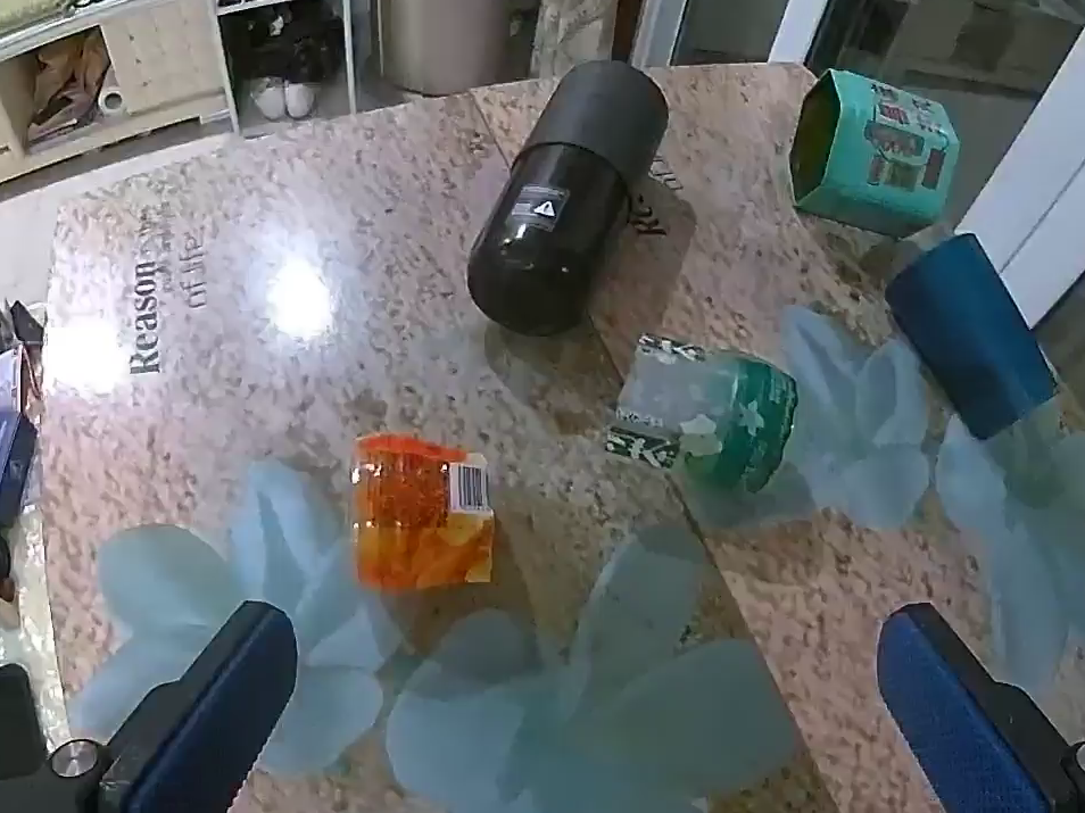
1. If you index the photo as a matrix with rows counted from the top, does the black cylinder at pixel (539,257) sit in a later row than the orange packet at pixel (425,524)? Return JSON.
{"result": "no"}
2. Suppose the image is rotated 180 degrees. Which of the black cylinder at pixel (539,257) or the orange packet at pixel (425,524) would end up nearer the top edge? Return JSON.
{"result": "the orange packet"}
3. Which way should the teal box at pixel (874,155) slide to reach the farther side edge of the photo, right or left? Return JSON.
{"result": "left"}
